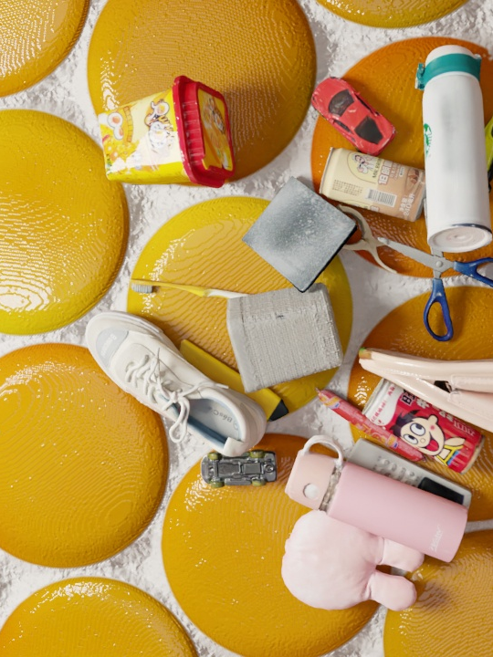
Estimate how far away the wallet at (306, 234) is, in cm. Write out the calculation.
Edges: (326, 200), (273, 267)
Real size parallel to the image plane ≈ 9.7 cm
Size in the image = √((326 − 273)² + (267 − 200)²) = 85 px
Focal length ≈ 840 px
Depth = focal length × real size / size in the image = 840 × 9.7 / 85 = 95.9 cm
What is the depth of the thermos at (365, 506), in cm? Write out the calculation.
Edges: (293, 463), (462, 537)
Real size parallel to the image plane ≈ 20.6 cm
Size in the image = √((462 − 293)² + (537 − 463)²) = 184 px
Depth = focal length × real size / size in the image = 840 × 20.6 / 184 = 94.0 cm
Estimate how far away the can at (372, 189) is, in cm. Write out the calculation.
Edges: (323, 170), (423, 197)
Real size parallel to the image plane ≈ 11.6 cm
Size in the image = √((423 − 323)² + (197 − 170)²) = 104 px
Depth = focal length × real size / size in the image = 840 × 11.6 / 104 = 93.7 cm
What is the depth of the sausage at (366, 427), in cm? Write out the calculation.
Edges: (318, 391), (419, 460)
Real size parallel to the image plane ≈ 14.4 cm
Size in the image = √((419 − 318)² + (460 − 391)²) = 122 px
Depth = focal length × real size / size in the image = 840 × 14.4 / 122 = 99.1 cm
